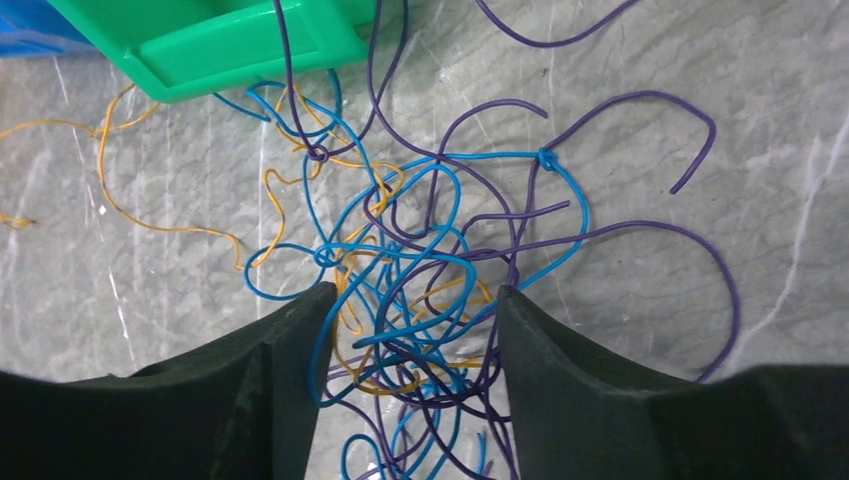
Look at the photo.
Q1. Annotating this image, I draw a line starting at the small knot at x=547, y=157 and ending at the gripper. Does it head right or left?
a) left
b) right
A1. a) left

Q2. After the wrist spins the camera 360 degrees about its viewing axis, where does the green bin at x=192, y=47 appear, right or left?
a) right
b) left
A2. b) left

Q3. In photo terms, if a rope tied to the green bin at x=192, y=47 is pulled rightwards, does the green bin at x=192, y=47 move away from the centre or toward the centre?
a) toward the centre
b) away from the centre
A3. a) toward the centre

